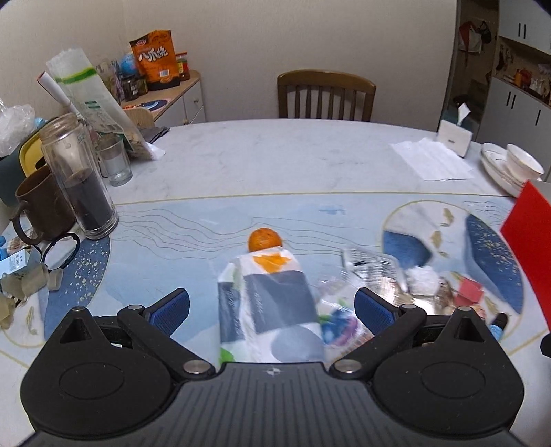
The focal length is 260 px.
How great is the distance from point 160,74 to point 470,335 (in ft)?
3.722

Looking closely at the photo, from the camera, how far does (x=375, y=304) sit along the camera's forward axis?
0.114 meters

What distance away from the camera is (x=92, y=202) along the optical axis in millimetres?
289

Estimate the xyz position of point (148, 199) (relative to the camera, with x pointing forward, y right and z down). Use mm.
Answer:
(380, -200, -48)

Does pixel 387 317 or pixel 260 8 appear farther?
pixel 260 8

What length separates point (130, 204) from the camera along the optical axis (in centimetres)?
37.5

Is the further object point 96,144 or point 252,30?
point 252,30

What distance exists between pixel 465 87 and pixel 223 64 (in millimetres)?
2683

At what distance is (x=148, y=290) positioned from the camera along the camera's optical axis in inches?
10.25

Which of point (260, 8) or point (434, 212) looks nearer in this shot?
point (434, 212)

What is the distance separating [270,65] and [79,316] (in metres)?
1.229

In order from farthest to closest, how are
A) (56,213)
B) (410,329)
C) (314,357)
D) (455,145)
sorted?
1. (455,145)
2. (56,213)
3. (314,357)
4. (410,329)

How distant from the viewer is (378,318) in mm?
109

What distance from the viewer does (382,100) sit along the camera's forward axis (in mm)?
1124

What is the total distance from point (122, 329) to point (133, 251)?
26.1cm

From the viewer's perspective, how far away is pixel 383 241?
0.308m

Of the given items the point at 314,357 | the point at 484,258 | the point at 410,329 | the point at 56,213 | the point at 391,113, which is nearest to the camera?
the point at 410,329

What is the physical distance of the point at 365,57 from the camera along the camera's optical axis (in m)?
0.972

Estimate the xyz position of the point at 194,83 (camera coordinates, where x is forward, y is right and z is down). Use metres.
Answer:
(0.929, -0.333, -0.619)

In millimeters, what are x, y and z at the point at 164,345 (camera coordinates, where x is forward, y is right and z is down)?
(68, -33, 35)

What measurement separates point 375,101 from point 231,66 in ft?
2.393

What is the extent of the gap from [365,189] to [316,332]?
280 millimetres

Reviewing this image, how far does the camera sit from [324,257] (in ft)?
0.960
